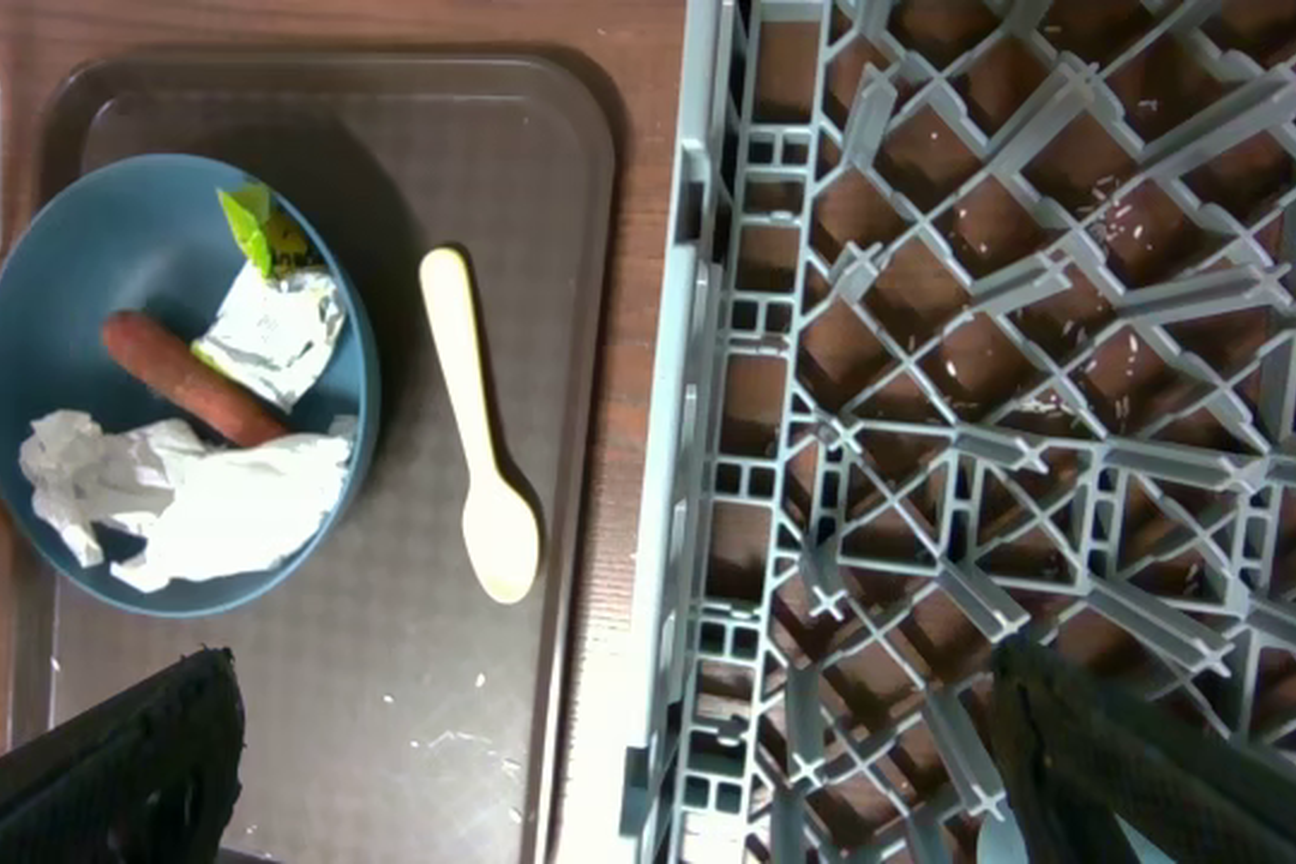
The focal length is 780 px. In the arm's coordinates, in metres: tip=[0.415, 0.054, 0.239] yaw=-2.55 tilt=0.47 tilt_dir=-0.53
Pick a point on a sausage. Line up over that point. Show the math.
Sausage: pixel (145, 349)
Spot straight below the gripper: (724, 505)
Gap right in the picture ≈ -0.265 m
Gap up in the picture ≈ 0.068 m
Picture right, in the arm's axes = (cos(yaw), sin(yaw)) = (cos(-2.55), sin(-2.55)) = (-0.830, -0.558)
Picture up, in the arm's axes = (-sin(yaw), cos(yaw)) = (0.558, -0.830)
Move = gap right * picture right + gap up * picture up = -0.265 * (-0.830, -0.558) + 0.068 * (0.558, -0.830) = (0.258, 0.091) m
New position = tip + move = (0.415, 0.054) + (0.258, 0.091) = (0.673, 0.145) m
Distance to move = sqrt(0.258^2 + 0.091^2) = 0.274 m
Already lined up (within 0.02 m)? 0.274 >= 0.02, so no
